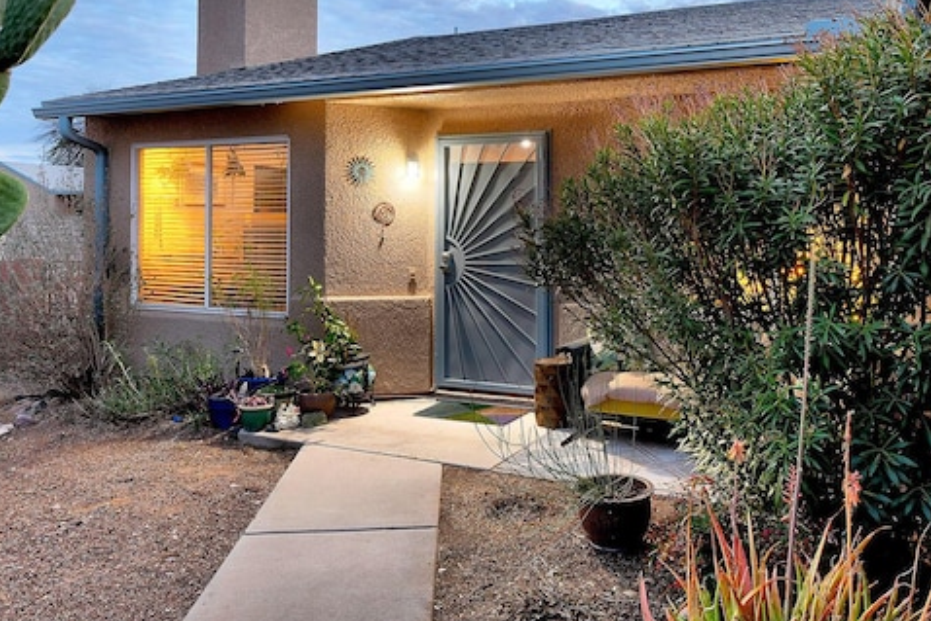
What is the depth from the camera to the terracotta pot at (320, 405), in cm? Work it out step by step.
Edges: (298, 404), (337, 404)
Actual span across the view ≈ 32.6 cm
Apparent span = 337 - 298 = 39 px
Focal length ≈ 740 px
Depth = focal length · actual span / apparent span = 740 · 32.6 / 39 = 618.6 cm
